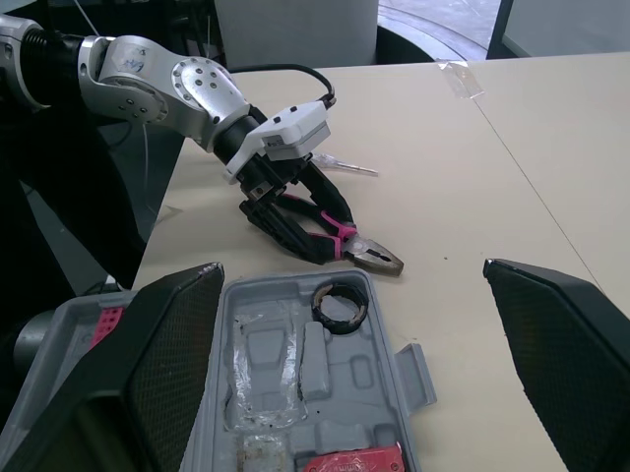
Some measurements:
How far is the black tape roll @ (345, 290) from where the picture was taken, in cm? 31.1 cm
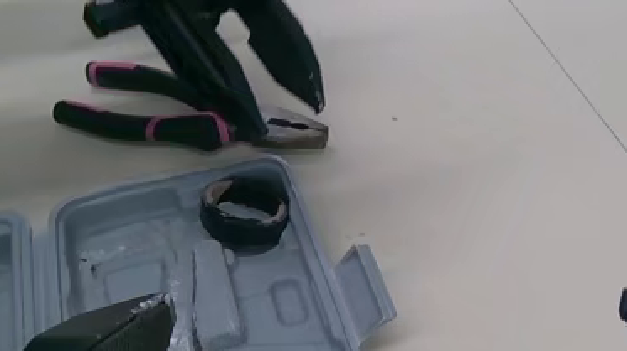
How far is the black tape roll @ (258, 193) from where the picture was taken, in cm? 32.9 cm
